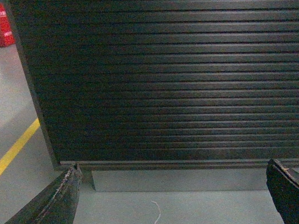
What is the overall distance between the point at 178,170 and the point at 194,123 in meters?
0.247

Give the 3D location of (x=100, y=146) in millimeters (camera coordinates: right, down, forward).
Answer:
(-141, 102, 655)

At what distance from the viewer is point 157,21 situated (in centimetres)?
50.6

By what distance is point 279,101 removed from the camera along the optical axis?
56.9cm

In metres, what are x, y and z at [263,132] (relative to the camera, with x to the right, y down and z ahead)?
(0.315, 0.057, 0.615)

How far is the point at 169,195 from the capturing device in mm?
754

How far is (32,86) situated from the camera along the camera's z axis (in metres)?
0.552

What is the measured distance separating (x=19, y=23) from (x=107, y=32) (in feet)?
0.594

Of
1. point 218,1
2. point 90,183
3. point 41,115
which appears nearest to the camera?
point 218,1

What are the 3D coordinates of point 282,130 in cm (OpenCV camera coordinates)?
(35.9, 4.9, 60.3)

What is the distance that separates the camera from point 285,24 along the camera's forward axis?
0.490 metres

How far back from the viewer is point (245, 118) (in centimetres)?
59.0

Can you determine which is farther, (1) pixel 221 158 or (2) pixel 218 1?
(1) pixel 221 158

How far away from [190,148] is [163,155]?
0.275 feet

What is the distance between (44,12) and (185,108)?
38.5 centimetres

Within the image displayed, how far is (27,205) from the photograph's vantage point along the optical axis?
7.5 cm

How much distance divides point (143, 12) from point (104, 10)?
0.083 m

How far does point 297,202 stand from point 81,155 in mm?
640

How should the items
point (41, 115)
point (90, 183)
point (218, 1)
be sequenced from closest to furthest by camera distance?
1. point (218, 1)
2. point (41, 115)
3. point (90, 183)

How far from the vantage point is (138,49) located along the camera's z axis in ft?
1.719

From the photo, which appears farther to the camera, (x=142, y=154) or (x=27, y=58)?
(x=142, y=154)

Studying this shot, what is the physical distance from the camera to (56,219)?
7.8cm
